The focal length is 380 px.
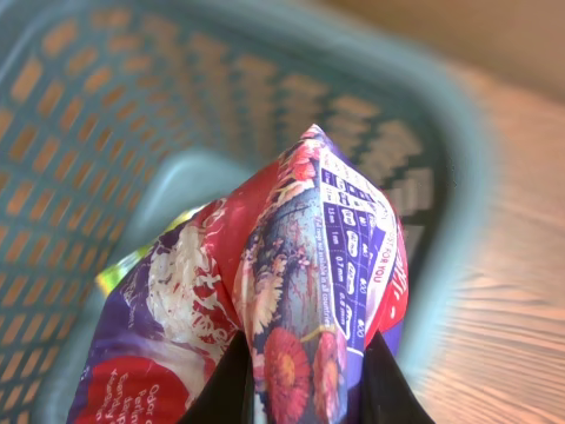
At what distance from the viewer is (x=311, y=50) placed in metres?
0.214

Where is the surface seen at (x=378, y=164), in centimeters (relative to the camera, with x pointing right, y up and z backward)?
(7.1, 3.5, -27.9)

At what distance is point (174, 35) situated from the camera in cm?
26.0

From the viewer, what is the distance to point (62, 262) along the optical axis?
35.2cm

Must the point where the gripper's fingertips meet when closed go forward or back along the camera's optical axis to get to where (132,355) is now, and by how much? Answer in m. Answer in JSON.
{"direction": "forward", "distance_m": 0.019}

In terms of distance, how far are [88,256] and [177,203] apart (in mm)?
105

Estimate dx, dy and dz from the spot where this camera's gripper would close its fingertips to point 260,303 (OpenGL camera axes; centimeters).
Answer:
(-0.7, 1.5, 1.4)

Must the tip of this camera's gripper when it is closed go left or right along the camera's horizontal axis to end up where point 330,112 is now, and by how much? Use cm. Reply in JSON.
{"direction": "right", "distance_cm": 3.0}

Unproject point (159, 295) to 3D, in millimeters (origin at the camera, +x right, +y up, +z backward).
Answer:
(-38, -26, -119)

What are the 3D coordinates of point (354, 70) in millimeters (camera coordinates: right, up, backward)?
(40, 79, -210)

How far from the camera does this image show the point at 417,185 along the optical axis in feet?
0.745

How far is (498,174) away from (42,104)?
47.7cm

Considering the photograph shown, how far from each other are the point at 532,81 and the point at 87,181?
0.537 meters

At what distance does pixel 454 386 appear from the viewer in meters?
0.422

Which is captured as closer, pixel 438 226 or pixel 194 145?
pixel 438 226

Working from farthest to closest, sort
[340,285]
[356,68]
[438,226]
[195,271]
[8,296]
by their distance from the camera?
[8,296] > [356,68] > [438,226] > [195,271] > [340,285]

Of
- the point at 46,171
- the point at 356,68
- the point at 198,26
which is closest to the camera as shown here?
the point at 356,68

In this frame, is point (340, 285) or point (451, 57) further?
point (451, 57)

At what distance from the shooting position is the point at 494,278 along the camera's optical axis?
1.451ft

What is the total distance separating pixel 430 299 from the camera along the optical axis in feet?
0.568

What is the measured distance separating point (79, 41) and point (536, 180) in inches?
19.73

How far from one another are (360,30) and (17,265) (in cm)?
30.4

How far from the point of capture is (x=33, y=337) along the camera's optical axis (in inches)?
14.15

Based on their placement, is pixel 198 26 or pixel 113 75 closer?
pixel 198 26

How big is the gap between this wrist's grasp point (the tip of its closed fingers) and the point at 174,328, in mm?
39

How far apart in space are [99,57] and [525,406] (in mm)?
541

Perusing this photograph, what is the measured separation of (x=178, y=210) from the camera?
1.437 ft
